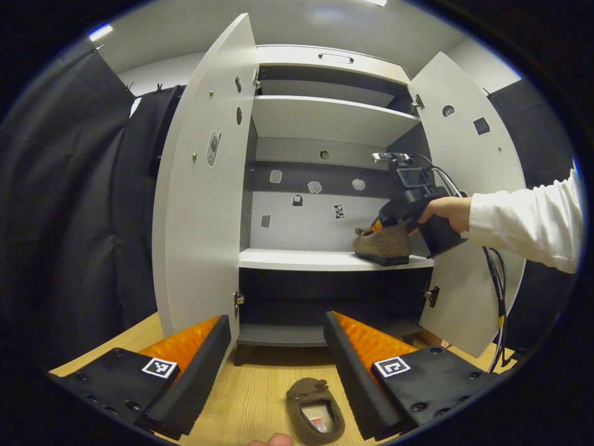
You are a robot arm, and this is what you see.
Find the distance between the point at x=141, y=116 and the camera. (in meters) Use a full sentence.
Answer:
The z-distance from the camera to the point at x=141, y=116 is 0.753 meters.
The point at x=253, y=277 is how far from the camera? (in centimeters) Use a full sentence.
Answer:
Relative to the camera, the point at x=253, y=277 sits at a depth of 64.9 centimeters.
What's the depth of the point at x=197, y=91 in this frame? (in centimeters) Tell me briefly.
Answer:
The point at x=197, y=91 is at a depth of 15.7 centimeters.
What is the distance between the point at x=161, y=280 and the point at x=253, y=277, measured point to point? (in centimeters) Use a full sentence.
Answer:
The direct distance between the point at x=161, y=280 and the point at x=253, y=277 works out to 52.5 centimeters.
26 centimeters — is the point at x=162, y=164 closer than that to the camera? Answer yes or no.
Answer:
Yes
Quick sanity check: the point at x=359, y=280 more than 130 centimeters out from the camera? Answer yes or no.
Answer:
No
